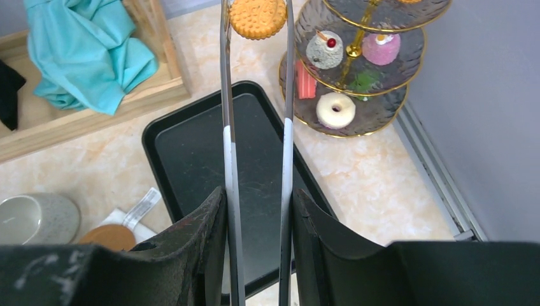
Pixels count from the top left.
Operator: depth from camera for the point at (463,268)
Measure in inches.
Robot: 1.3 inches
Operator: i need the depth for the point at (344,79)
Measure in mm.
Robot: 416 millimetres
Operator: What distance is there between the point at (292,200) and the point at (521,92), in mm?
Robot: 395 millimetres
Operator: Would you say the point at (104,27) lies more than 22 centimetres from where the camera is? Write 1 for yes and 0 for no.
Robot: 1
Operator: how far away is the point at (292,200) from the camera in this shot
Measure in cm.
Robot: 13.8 centimetres
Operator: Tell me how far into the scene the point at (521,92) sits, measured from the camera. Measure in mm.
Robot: 353 millimetres
